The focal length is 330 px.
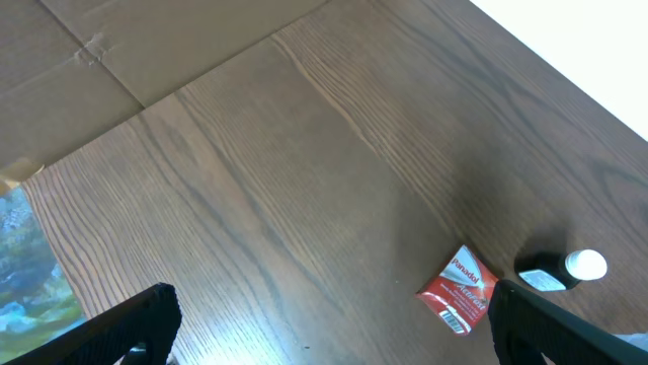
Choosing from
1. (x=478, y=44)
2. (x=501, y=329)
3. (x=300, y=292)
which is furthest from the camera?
(x=478, y=44)

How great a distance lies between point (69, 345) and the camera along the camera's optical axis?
2.40 inches

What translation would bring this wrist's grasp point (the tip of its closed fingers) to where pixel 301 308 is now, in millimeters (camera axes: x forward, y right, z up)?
(330, -32, -129)

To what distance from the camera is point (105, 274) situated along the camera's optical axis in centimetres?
44.1

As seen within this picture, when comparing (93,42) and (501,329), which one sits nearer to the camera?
(501,329)

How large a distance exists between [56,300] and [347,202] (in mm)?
414

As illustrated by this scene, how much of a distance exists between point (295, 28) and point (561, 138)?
1.580ft

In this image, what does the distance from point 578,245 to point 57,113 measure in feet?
2.689

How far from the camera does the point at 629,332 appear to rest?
41.6 cm

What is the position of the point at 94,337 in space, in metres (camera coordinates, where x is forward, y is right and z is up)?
(0.065, -0.046, -0.031)

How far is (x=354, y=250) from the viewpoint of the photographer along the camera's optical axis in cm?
45.2

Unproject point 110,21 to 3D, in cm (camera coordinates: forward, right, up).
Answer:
(56.5, -37.5, 28.0)

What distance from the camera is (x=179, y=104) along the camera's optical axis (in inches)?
21.07

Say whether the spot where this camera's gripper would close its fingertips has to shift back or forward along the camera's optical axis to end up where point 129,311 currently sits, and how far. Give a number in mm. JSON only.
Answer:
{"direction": "back", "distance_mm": 20}

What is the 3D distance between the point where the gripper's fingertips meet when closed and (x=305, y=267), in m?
0.359

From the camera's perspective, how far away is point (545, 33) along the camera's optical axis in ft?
1.782

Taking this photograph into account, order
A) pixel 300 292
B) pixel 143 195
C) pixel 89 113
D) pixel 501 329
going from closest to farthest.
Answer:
pixel 501 329
pixel 300 292
pixel 143 195
pixel 89 113

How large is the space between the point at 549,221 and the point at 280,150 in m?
0.404

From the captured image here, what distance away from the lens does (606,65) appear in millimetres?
494

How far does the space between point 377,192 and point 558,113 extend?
333 millimetres

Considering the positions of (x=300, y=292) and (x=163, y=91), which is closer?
(x=300, y=292)

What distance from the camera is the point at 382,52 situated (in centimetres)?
57.4

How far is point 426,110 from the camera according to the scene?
1.746ft

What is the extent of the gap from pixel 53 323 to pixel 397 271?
456mm

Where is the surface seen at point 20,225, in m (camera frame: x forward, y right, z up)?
(0.467, -0.439, -0.061)

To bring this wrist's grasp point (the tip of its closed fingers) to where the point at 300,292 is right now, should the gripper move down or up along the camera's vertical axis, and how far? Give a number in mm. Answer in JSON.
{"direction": "down", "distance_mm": 110}

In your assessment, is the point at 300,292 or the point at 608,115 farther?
the point at 608,115
